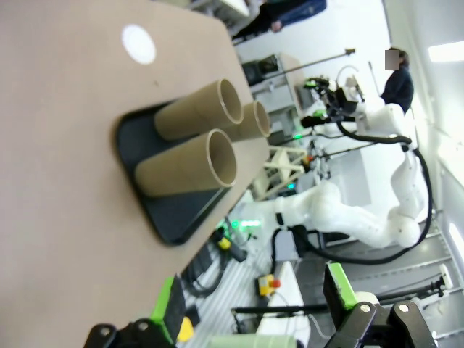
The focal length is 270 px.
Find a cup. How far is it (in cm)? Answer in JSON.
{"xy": [212, 108], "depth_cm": 42.6}
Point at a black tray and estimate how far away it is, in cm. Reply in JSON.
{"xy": [176, 215], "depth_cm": 50.8}
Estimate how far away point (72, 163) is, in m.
0.33
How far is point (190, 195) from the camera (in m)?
0.56
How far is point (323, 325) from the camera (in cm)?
234.3
